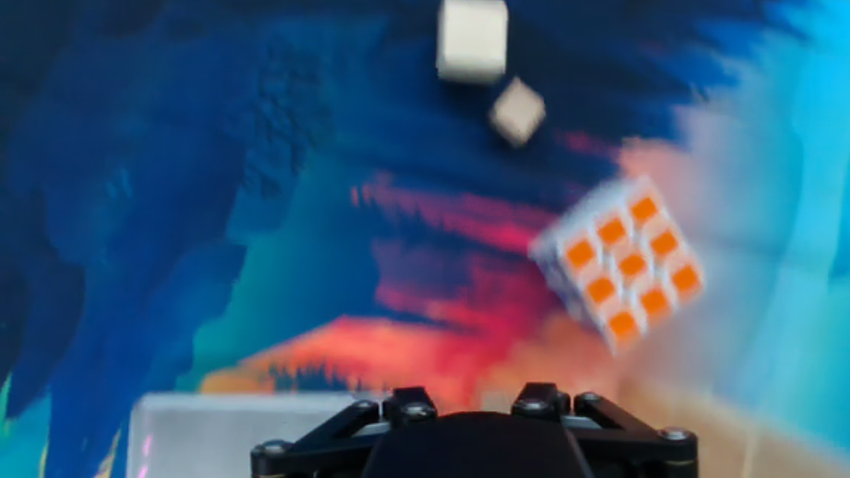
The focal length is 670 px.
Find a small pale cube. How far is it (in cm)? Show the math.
Pixel: (475, 15)
Edges: (438, 37), (505, 40)
Apparent span = sqrt((505 - 438)^2 + (40 - 37)^2) = 67 px
True span: about 3.3 cm
Distance = focal length * true span / apparent span = 670 * 3.3 / 67 = 33.0 cm
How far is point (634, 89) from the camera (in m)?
0.373
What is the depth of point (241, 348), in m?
0.333
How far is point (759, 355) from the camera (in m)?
0.383
